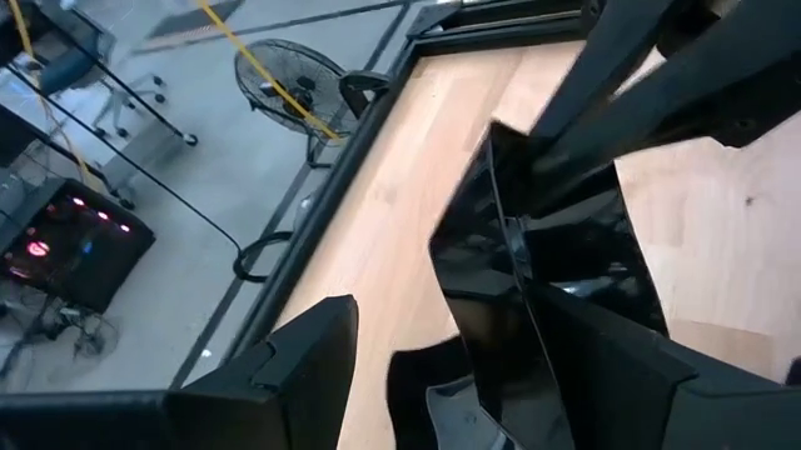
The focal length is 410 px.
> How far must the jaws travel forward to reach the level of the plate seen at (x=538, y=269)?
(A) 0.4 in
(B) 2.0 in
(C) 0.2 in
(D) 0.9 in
D
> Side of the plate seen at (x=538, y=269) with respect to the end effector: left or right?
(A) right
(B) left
A
